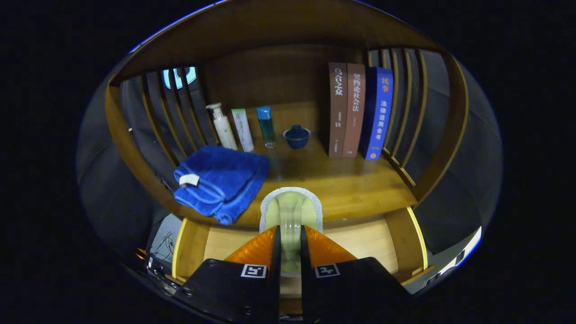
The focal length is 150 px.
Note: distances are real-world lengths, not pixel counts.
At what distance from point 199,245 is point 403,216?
0.479 m

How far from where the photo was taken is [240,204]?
0.813ft

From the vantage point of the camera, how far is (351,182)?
0.951ft

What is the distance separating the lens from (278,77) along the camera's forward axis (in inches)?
13.88

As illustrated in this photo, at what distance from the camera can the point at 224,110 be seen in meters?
0.419

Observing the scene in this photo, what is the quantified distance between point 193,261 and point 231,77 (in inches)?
23.04

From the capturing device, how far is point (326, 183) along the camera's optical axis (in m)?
0.297

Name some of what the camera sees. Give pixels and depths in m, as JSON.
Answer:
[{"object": "pale green scrubbing sponge", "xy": [290, 209], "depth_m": 0.143}, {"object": "drawer", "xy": [193, 245], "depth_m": 0.239}, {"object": "folded blue towel", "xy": [220, 180], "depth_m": 0.243}, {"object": "teal bottle", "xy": [267, 125], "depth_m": 0.376}, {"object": "dark blue lidded cup", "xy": [297, 136], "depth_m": 0.371}, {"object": "white pump bottle", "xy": [222, 125], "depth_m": 0.367}]

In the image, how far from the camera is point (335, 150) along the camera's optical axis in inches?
13.67

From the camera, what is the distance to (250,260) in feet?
0.240

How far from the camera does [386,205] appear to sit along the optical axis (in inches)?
9.01

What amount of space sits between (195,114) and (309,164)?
0.361 m

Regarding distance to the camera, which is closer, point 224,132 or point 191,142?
point 191,142

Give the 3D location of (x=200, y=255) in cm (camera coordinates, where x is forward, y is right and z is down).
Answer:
(24.5, -22.6, 24.8)

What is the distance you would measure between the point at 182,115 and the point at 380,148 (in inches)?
19.87

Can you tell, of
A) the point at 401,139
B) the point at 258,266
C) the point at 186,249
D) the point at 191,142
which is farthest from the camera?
the point at 191,142

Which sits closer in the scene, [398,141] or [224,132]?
[398,141]

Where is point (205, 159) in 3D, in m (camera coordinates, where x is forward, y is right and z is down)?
(0.292, -0.193, -0.023)
